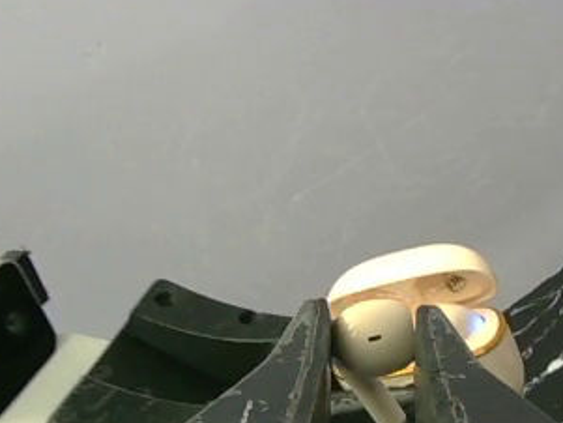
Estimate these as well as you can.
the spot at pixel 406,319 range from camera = 0.141 m
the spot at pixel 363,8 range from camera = 0.670 m
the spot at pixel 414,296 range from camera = 0.204 m
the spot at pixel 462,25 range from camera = 0.702 m
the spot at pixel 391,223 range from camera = 0.730 m
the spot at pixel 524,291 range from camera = 0.754 m
